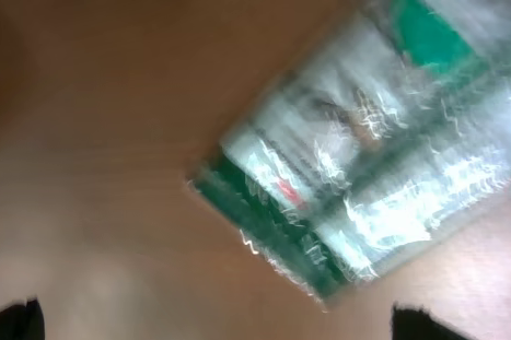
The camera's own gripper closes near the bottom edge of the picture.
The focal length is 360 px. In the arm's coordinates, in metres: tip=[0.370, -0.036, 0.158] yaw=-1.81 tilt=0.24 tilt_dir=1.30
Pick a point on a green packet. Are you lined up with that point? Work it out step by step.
Green packet: pixel (404, 127)
Where the gripper would land: (269, 149)
Gap right in the image ≈ 0.079 m
Gap up in the image ≈ 0.021 m
Image right, in the arm's axes = (cos(yaw), sin(yaw)) = (cos(-1.81), sin(-1.81)) = (-0.237, -0.972)
Image up, in the arm's axes = (-sin(yaw), cos(yaw)) = (0.972, -0.237)
Move = gap right × image right + gap up × image up = 0.079 × (-0.237, -0.972) + 0.021 × (0.972, -0.237) = (0.002, -0.082) m
Goal = tip + move = (0.370, -0.036) + (0.002, -0.082) = (0.372, -0.118) m
Distance to move = √(0.002² + (-0.082)²) = 0.082 m
Lined up (within 0.02 m)? 0.082 ≥ 0.02, so no
